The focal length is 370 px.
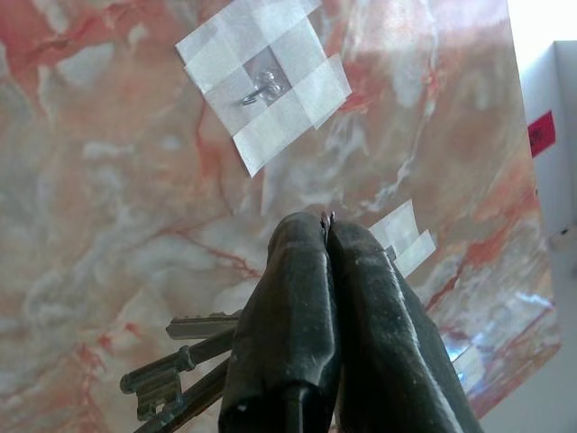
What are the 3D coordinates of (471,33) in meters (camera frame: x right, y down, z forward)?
(0.156, -0.153, 0.306)

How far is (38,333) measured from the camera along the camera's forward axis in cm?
26.6

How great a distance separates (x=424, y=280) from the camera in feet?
1.351

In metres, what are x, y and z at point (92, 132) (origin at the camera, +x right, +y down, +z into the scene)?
(-0.121, -0.051, 0.226)

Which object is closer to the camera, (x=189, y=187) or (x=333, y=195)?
(x=189, y=187)

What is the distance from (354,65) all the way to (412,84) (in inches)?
2.36

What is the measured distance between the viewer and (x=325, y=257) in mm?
69

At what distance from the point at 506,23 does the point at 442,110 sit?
0.092 metres

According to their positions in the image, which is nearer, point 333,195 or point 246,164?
point 246,164

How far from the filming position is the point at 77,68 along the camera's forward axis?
20.9cm

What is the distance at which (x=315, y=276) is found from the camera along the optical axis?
63mm

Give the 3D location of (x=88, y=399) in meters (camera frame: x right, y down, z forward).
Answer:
(-0.166, 0.154, 0.306)

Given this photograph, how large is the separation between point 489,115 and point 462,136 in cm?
3.6

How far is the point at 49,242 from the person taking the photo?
0.796 ft

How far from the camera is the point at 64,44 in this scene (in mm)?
203

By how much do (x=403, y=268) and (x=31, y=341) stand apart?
336 millimetres

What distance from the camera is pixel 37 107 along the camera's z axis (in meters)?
0.210

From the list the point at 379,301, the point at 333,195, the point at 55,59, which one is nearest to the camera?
the point at 379,301

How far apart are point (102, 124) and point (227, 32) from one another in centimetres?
9.8

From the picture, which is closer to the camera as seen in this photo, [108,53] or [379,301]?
[379,301]

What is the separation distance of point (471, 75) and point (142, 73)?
0.274 meters

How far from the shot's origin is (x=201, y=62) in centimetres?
23.4

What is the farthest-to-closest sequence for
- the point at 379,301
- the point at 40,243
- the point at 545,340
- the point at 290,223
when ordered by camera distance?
the point at 545,340
the point at 40,243
the point at 290,223
the point at 379,301
